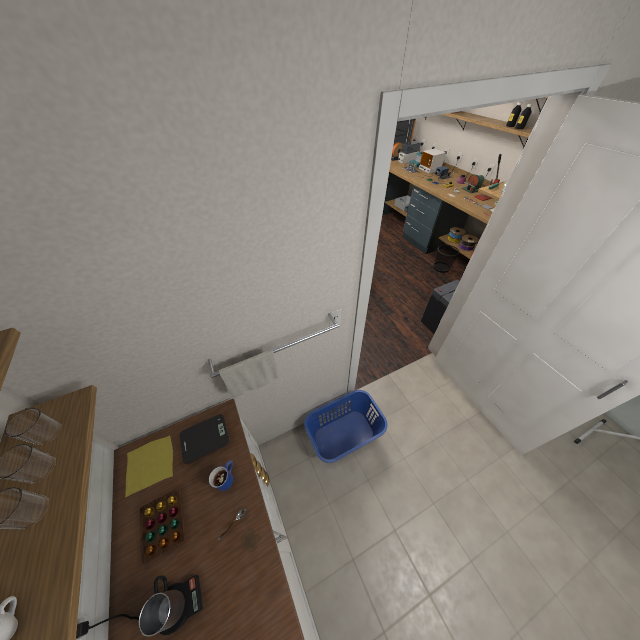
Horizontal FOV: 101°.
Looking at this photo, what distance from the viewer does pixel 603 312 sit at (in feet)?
4.197

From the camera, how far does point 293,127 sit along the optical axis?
74.0 cm

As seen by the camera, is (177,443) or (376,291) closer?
(177,443)

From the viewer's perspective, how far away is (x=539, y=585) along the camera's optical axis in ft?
5.173

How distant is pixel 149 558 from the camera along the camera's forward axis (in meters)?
1.021

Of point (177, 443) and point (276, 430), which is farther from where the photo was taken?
point (276, 430)

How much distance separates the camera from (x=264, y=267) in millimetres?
1010

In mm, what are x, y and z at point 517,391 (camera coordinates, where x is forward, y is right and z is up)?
(1870, 1402, -508)

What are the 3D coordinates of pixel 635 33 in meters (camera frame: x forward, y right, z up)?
(1.055, 1.264, 1.148)

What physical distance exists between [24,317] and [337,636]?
2.125 m

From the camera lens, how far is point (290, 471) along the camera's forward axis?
6.597 feet

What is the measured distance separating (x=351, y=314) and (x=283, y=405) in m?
0.857

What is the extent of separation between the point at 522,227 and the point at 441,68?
1.042 meters

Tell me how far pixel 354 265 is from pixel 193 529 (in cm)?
131.3

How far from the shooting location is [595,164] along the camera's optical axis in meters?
1.129

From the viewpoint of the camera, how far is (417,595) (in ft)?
5.122

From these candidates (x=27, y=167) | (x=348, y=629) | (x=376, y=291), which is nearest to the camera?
(x=27, y=167)

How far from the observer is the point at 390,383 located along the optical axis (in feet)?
8.138

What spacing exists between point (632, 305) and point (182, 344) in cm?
197.2

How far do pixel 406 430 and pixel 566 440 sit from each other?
4.132 ft

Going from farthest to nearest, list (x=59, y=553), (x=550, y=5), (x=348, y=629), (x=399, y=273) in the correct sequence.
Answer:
1. (x=399, y=273)
2. (x=348, y=629)
3. (x=550, y=5)
4. (x=59, y=553)

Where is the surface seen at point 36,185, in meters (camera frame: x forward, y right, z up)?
(0.590, -0.636, 0.302)

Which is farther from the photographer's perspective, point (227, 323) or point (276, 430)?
point (276, 430)
